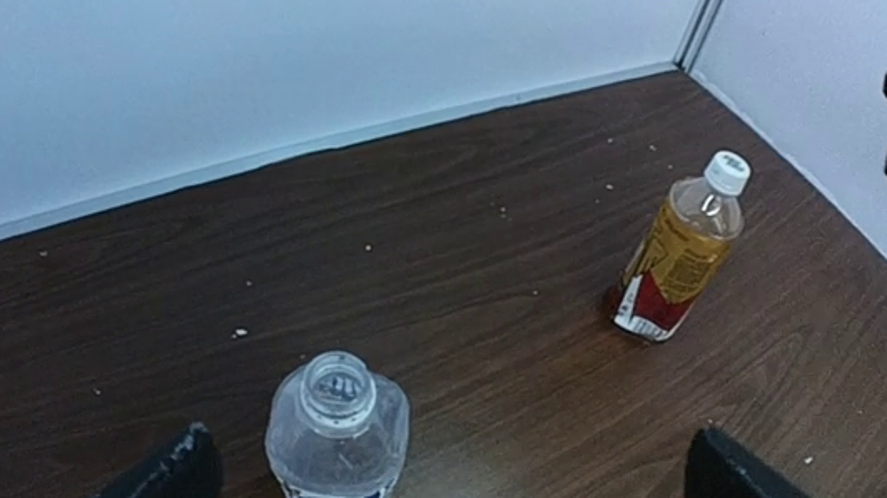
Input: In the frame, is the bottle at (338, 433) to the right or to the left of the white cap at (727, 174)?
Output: left
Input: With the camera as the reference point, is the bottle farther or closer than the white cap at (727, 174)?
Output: closer
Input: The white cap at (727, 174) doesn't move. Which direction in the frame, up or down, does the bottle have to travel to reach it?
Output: up
